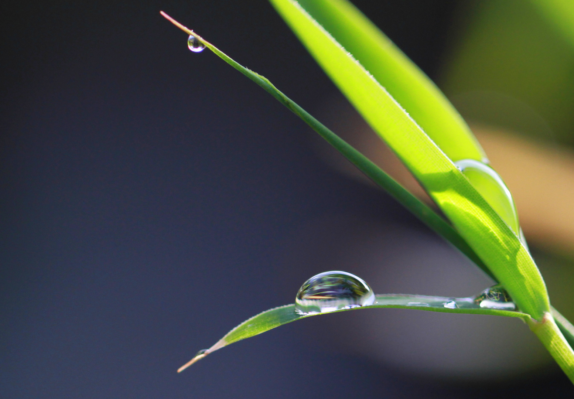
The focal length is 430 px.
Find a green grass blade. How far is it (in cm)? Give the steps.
Pixel: (381, 302)
Edge pixels: (180, 368), (525, 314)
Apparent span = √((525 − 180)² + (368 − 314)²) = 349 px
Physical span ≈ 1.9 cm
Depth = focal length × physical span / apparent span = 430 × 1.9 / 349 = 2.3 cm
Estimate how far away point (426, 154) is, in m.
0.022
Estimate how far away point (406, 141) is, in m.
0.022
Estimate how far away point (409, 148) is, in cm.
2.2
